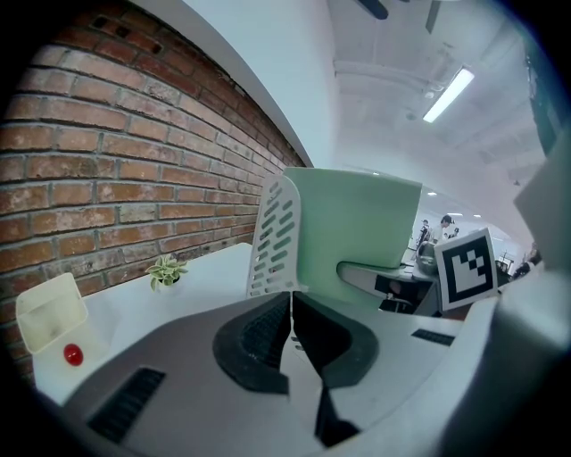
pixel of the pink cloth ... not in this picture
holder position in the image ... (275,236)
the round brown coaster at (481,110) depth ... not in this picture
